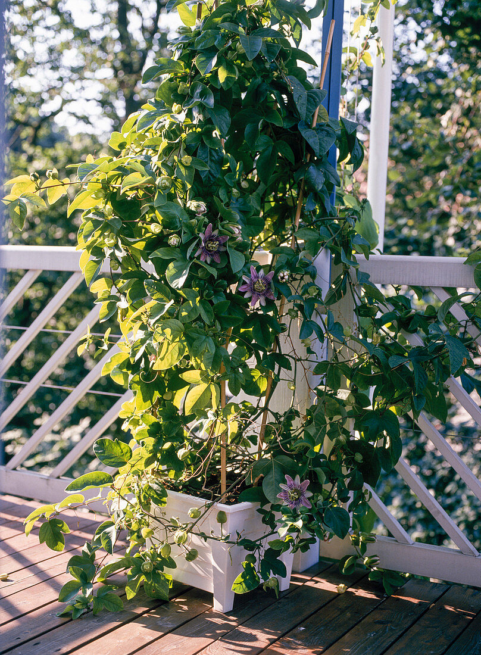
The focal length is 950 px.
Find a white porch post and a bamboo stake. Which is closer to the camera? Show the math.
White porch post: at (381, 124), depth ≈ 313.1 cm
Bamboo stake: at (293, 240), depth ≈ 280.1 cm
Compare the depths: 280.1 < 313.1
Answer: bamboo stake
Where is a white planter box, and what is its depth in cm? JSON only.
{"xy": [214, 551], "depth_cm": 262.7}
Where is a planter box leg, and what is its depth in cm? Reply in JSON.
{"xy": [224, 574], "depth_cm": 261.0}
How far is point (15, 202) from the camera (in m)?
2.44
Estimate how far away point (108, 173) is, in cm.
248.1
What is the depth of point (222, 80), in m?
2.44
